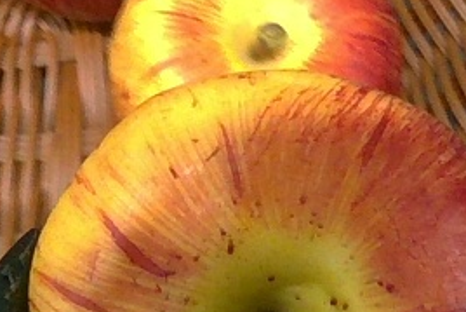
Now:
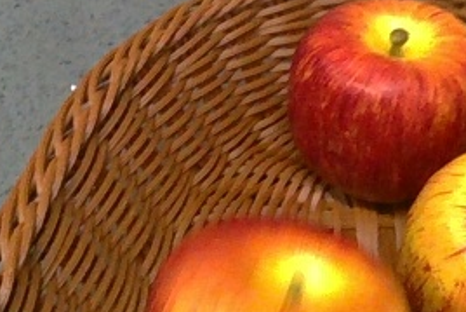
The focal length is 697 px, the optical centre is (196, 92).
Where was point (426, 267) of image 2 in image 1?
[125, 94]
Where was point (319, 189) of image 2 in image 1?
[30, 15]
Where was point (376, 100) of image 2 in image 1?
out of view
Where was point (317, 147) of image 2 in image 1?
out of view
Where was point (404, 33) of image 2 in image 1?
out of view
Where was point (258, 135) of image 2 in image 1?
out of view
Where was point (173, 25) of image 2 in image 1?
out of view
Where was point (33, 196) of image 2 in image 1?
out of view
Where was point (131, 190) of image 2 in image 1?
out of view
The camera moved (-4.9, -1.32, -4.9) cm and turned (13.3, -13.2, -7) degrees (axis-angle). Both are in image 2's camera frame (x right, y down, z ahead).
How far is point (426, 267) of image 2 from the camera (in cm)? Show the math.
In image 1: (125, 94)
Lens distortion: small
Corrected for the turn = (125, 94) rotated by (-13.3, 13.2, 7) degrees = (277, 260)
Disparity in x = 277 − 426 = -149 px
Pixels from centre = 277 − 196 = 81 px
Depth = (focal length × move right − pixels from centre × move ahead) / disparity = (697 × (-4.9) − 81 × (-4.9)) / (-149) = (-3415.3 − (-396.9)) / (-149) = -3018.4 / (-149) = 20.3 cm
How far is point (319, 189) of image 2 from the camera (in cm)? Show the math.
In image 1: (30, 15)
Lens distortion: small
Corrected for the turn = (30, 15) rotated by (-13.3, 13.2, 7) degrees = (194, 168)
Disparity in x = 194 − 319 = -125 px
Pixels from centre = 194 − 196 = -2 px
Depth = (focal length × move right − pixels from centre × move ahead) / disparity = (697 × (-4.9) − (-2) × (-4.9)) / (-125) = (-3415.3 − 9.8) / (-125) = -3425.1 / (-125) = 27.4 cm
